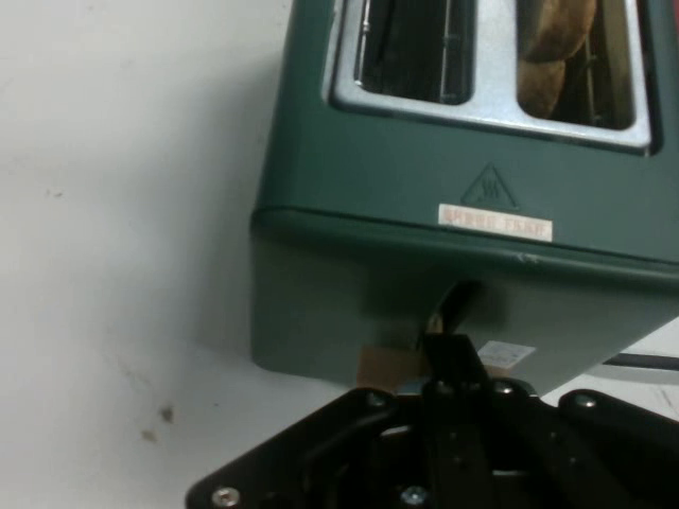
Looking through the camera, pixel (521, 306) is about 0.189 m away.
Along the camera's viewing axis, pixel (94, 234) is 0.334 m out.
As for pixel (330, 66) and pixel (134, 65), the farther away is pixel (134, 65).
